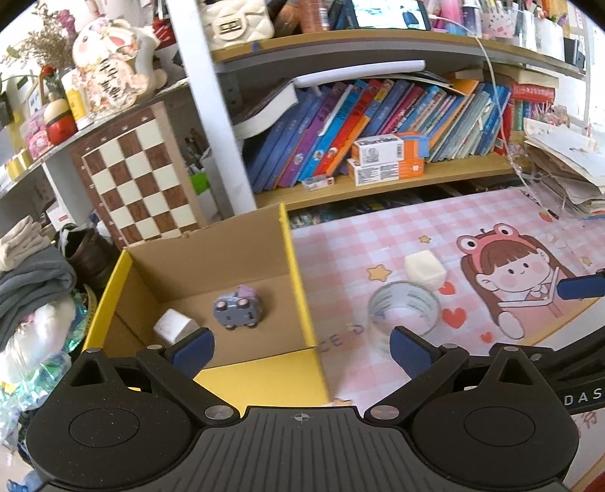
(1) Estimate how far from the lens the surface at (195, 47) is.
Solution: Roughly 29.2 centimeters
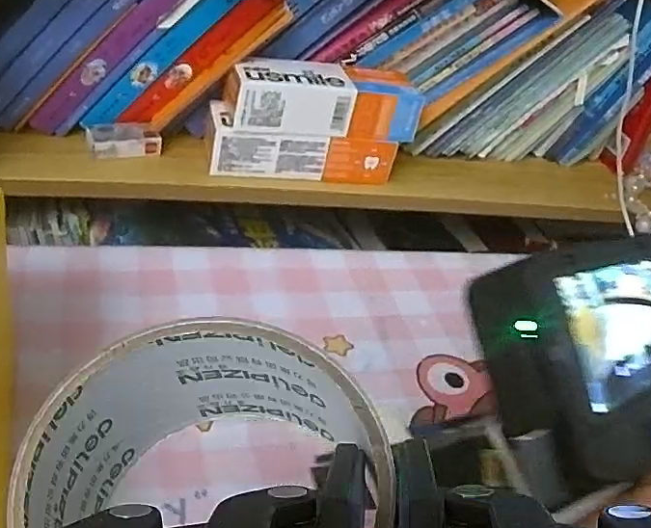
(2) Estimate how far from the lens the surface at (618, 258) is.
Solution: Roughly 22.4 centimeters
